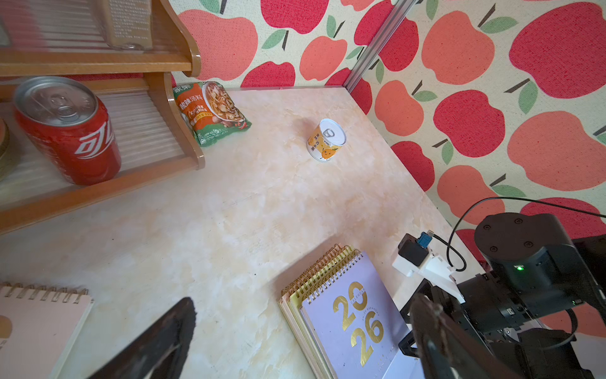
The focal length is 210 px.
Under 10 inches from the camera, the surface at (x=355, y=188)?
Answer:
no
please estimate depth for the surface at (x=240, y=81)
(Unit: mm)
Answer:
roughly 532 millimetres
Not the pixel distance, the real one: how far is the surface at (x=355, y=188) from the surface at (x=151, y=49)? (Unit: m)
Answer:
roughly 0.442 metres
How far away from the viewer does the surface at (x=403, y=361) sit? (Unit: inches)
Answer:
roughly 12.3 inches
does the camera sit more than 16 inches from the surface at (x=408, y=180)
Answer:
yes
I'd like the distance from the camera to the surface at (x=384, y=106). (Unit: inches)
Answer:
roughly 30.0 inches
